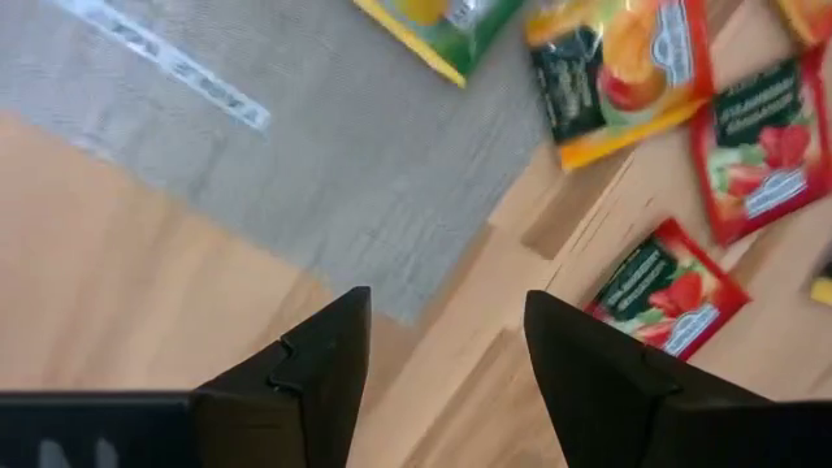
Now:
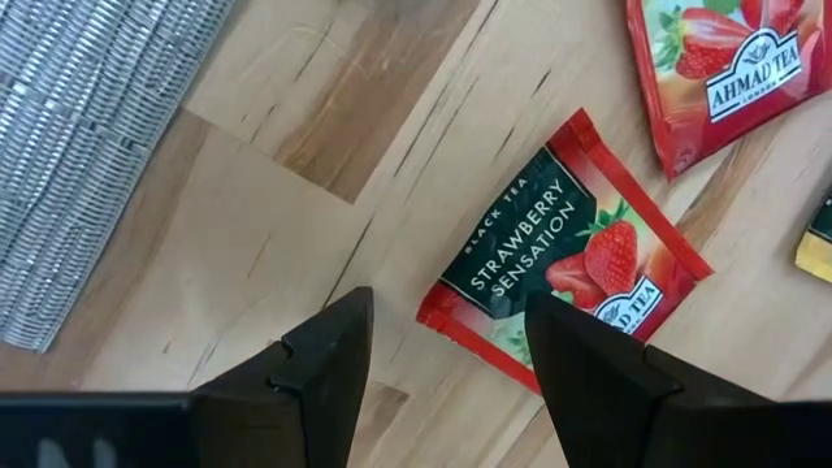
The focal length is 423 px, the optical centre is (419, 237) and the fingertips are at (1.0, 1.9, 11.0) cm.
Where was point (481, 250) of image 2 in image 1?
[613, 285]
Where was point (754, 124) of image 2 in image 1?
[776, 216]
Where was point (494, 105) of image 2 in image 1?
[625, 213]
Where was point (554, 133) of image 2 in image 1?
[656, 227]
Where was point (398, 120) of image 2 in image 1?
[577, 220]
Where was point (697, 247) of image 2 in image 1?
[742, 285]
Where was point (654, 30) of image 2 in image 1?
[713, 175]
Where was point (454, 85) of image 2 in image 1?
[606, 203]
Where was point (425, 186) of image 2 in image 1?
[587, 252]
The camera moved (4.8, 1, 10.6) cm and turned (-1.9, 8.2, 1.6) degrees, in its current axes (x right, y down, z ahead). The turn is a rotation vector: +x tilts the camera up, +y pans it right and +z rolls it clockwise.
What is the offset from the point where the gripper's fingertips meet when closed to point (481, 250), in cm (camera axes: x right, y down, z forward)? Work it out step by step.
In image 1: (613, 285)
Lens distortion: small
Corrected for the turn = (613, 285) rotated by (1.9, -8.2, -1.6) degrees = (544, 264)
Parallax in x = 544 - 481 = 63 px
Pixels from centre = 544 - 419 = 125 px
Depth = (focal length * move right - pixels from centre * move ahead) / parallax = (423 * 4.8 - 125 * 10.6) / 63 = (2030.4 - 1325) / 63 = 705.4 / 63 = 11.2 cm
Right of the camera = (x - centre x) * depth / focal length = (481 - 419) * 11.2 / 423 = 1.6 cm
Down from the camera = (y - centre y) * depth / focal length = (250 - 237) * 11.2 / 423 = 0.3 cm
Offset = (right, down, depth) - fingertips = (1.6, 0.3, 11.2) - (1.0, 1.9, 11.0) = (0.6, -1.6, 0.2) cm
Between the fingers? maybe
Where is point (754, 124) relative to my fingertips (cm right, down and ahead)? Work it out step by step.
In image 1: (776, 216)
Lens distortion: small
Corrected for the turn = (776, 216) rotated by (1.9, -8.2, -1.6) degrees = (683, 196)
Parallax in y = 196 - 124 = 72 px
Pixels from centre = 196 - 237 = -41 px
Depth = (focal length * move down - pixels from centre * move ahead) / parallax = (423 * 1 - (-41) * 10.6) / 72 = (423 - (-434.6)) / 72 = 857.6 / 72 = 11.9 cm
Right of the camera: about 9.6 cm
Down from the camera: about -3.2 cm
Offset = (right, down, depth) - fingertips = (9.6, -3.2, 11.9) - (1.0, 1.9, 11.0) = (8.6, -5.1, 0.9) cm
Between the fingers? no
